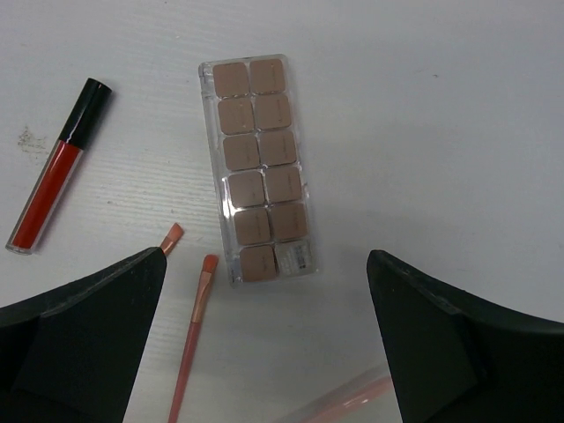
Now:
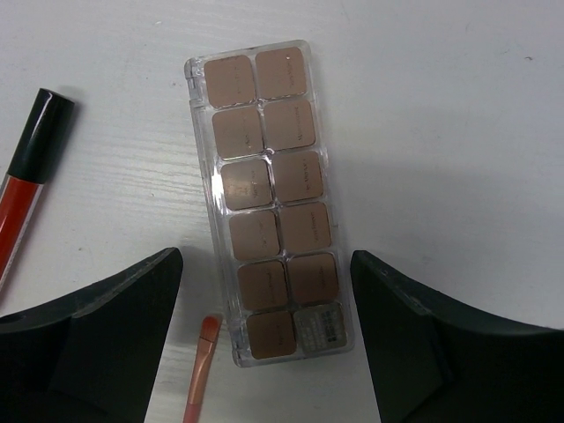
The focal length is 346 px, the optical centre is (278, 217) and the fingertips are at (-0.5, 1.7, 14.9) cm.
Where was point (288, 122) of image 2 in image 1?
[272, 110]
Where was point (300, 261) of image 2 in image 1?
[279, 209]
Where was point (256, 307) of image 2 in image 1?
[246, 243]
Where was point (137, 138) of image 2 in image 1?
[158, 120]
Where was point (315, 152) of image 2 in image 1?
[290, 132]
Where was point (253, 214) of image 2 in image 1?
[246, 173]
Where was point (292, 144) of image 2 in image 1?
[274, 125]
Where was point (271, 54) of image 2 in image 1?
[261, 62]
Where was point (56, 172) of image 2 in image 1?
[94, 142]
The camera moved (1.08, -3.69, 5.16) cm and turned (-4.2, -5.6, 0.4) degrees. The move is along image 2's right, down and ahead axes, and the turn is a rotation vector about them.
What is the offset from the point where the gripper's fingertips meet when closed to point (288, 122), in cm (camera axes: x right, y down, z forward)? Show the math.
In image 1: (272, 110)
Lens distortion: small
Corrected for the turn = (272, 110) rotated by (4.2, 5.6, -0.4) degrees = (305, 81)
Shift in y = 81 - 122 = -41 px
Pixels from centre = 81 - 217 = -136 px
Depth = (focal length * move down - pixels from centre * move ahead) / shift = (346 * (-3.69) - (-136) * 5.16) / (-41) = (-1276.74 - (-701.76)) / (-41) = -574.98 / (-41) = 14.0 cm
Right of the camera = (x - centre x) * depth / focal length = (288 - 278) * 14.0 / 346 = 0.4 cm
Down from the camera = (y - centre y) * depth / focal length = (122 - 217) * 14.0 / 346 = -3.8 cm
Offset = (right, down, depth) - fingertips = (0.4, -3.8, 14.0) - (-0.5, 1.7, 14.9) = (0.9, -5.5, -0.9) cm
If I closed now, would that point be between the fingertips? no
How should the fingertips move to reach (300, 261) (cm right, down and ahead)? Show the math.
In image 1: (279, 209)
Lens distortion: small
Corrected for the turn = (279, 209) rotated by (4.2, 5.6, -0.4) degrees = (313, 183)
Shift in y = 183 - 261 = -78 px
Pixels from centre = 183 - 217 = -34 px
Depth = (focal length * move down - pixels from centre * move ahead) / shift = (346 * (-3.69) - (-34) * 5.16) / (-78) = (-1276.74 - (-175.44)) / (-78) = -1101.3 / (-78) = 14.1 cm
Right of the camera = (x - centre x) * depth / focal length = (300 - 278) * 14.1 / 346 = 0.9 cm
Down from the camera = (y - centre y) * depth / focal length = (261 - 217) * 14.1 / 346 = 1.8 cm
Offset = (right, down, depth) - fingertips = (0.9, 1.8, 14.1) - (-0.5, 1.7, 14.9) = (1.4, 0.1, -0.8) cm
If I closed now, would that point be between the fingertips? yes
